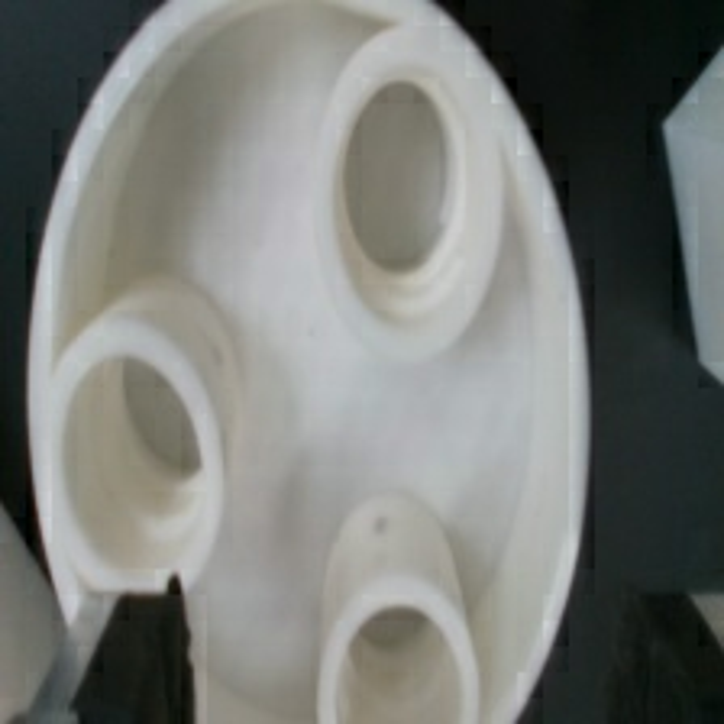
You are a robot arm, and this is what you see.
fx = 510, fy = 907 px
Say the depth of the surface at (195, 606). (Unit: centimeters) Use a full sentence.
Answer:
Seen from the camera, the surface at (195, 606) lies at a depth of 12.1 cm.
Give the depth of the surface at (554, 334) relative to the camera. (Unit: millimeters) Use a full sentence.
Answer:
From the lens, the surface at (554, 334) is about 98 mm away.
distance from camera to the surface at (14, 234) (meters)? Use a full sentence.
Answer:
The surface at (14, 234) has a depth from the camera of 0.114 m.
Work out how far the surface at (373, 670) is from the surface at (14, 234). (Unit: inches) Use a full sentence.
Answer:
The surface at (373, 670) and the surface at (14, 234) sit about 3.9 in from each other.
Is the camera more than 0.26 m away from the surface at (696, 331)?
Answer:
No.
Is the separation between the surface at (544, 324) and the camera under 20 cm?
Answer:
Yes.
